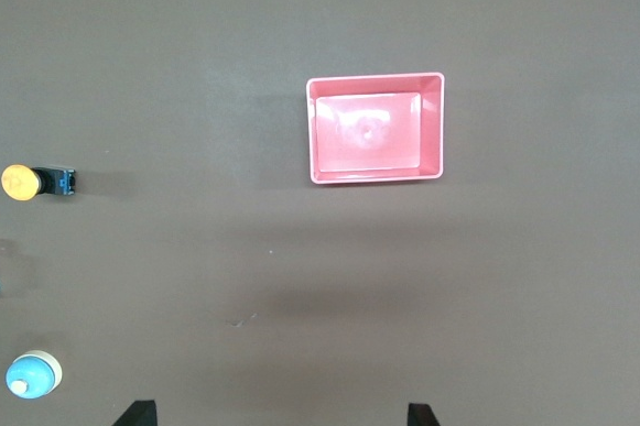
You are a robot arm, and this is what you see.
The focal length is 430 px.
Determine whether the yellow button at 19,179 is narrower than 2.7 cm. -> No.
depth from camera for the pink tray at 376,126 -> 51.7 cm from the camera.
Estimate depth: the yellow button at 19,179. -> The camera is 45.5 cm from the yellow button at 19,179.
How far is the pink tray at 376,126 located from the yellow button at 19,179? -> Around 40.5 cm, point to point.
